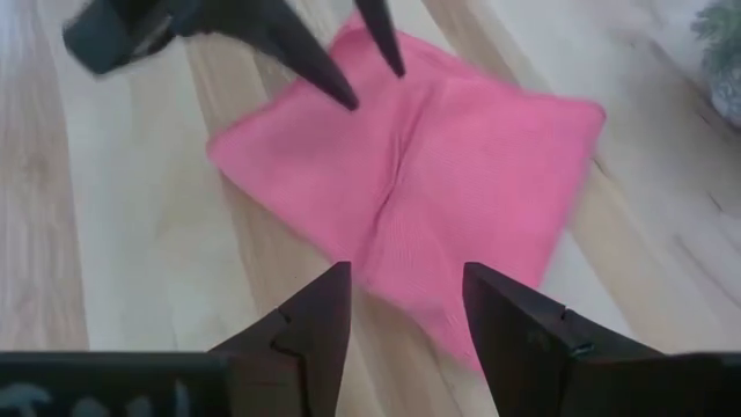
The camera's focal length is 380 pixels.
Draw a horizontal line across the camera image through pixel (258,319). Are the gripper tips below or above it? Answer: above
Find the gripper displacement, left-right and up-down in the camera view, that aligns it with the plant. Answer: 164 mm to the right / 76 mm up
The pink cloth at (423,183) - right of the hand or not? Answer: yes
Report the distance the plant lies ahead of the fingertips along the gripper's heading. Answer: 116 mm
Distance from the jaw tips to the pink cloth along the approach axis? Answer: 100 mm
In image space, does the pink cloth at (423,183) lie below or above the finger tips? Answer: above
